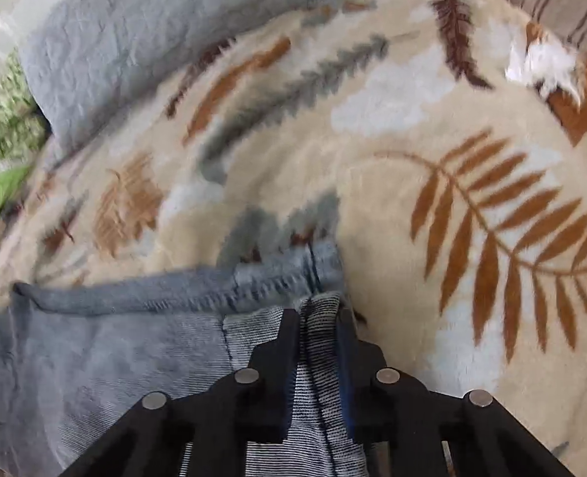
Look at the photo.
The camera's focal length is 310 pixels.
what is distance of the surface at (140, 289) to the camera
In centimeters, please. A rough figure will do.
20 centimeters.
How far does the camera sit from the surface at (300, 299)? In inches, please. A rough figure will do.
Approximately 6 inches.
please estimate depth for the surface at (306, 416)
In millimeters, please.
The camera is 111 millimeters from the surface at (306, 416).
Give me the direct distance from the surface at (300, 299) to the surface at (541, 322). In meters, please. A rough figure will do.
Around 0.13 meters, point to point.
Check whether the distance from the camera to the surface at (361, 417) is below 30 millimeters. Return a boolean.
False
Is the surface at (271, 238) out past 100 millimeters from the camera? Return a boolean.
True
